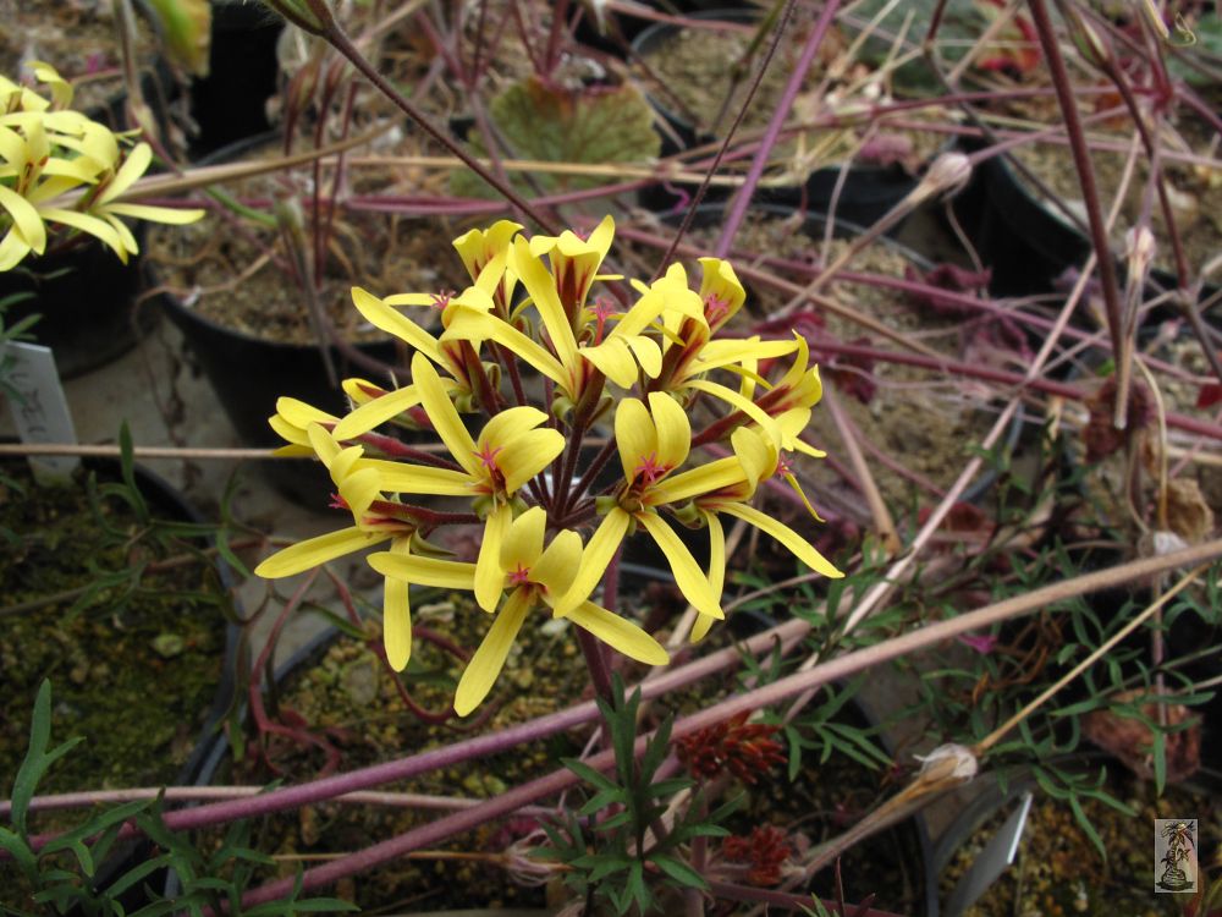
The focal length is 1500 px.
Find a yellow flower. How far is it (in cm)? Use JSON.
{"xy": [528, 594], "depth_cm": 17.1}
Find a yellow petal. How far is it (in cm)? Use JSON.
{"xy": [545, 301], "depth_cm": 17.7}
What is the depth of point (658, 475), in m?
0.17
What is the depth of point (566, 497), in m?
0.19
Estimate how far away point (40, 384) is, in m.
0.26
